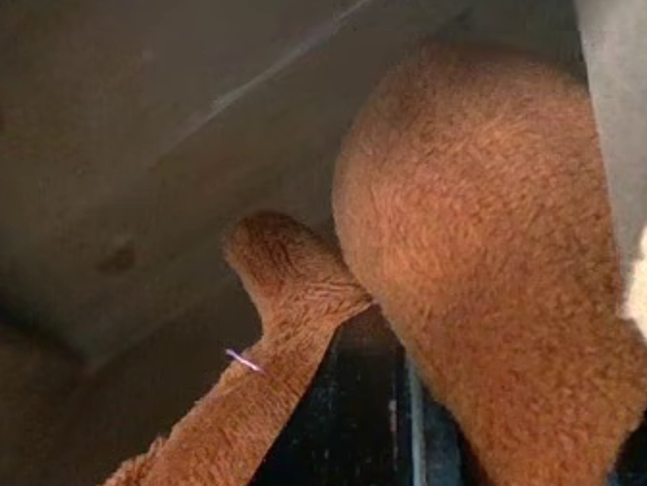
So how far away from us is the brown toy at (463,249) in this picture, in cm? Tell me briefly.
In camera coordinates, the brown toy at (463,249) has a depth of 7 cm.

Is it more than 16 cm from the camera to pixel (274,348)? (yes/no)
No.

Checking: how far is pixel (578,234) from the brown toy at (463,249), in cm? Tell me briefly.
Measured point to point, pixel (578,234) and the brown toy at (463,249) are 1 cm apart.

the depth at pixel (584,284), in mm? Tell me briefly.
From where the picture was taken, pixel (584,284) is about 61 mm away.

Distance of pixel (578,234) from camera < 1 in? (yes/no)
No.

